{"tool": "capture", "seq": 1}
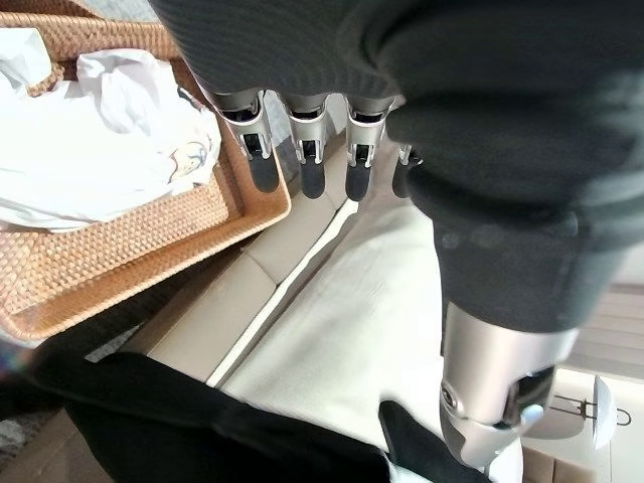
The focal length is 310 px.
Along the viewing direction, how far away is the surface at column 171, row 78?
0.428 meters
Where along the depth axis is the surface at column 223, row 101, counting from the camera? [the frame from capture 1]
0.118 meters
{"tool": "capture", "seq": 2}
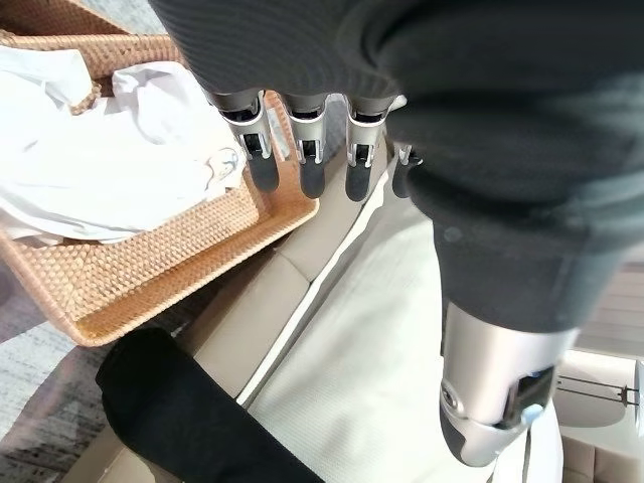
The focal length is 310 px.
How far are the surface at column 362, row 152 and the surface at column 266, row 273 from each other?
0.373 meters
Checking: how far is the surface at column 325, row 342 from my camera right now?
0.465 meters
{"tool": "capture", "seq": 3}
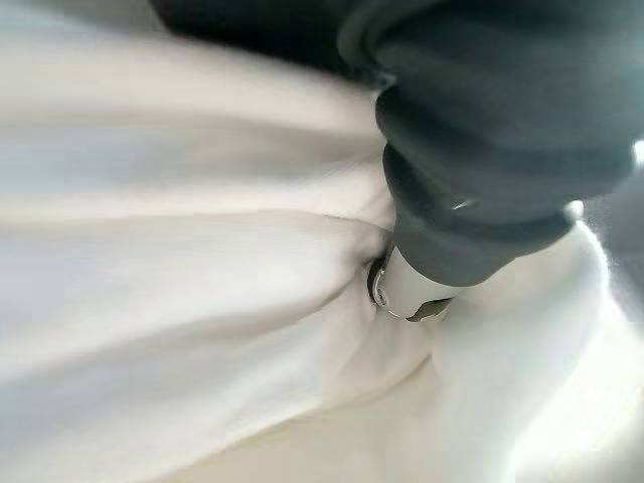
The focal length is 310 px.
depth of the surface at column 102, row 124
0.075 meters
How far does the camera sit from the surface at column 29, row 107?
0.068 meters
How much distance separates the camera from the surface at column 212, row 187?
0.081 meters
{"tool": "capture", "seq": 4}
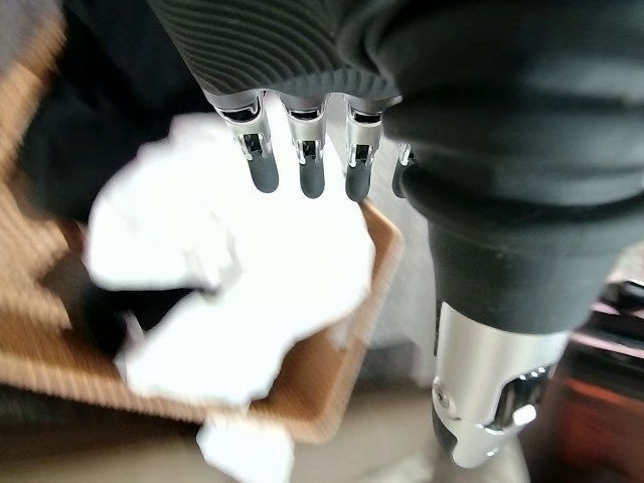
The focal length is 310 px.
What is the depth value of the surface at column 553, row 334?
0.061 meters
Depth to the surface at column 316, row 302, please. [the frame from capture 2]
0.520 meters
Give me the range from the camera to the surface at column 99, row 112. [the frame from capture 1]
0.360 meters
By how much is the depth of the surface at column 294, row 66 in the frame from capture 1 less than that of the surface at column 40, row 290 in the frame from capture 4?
0.203 meters
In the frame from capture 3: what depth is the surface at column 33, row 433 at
0.083 meters
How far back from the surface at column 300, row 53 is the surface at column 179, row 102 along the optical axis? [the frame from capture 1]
0.356 meters
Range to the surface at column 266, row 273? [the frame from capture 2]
0.496 meters
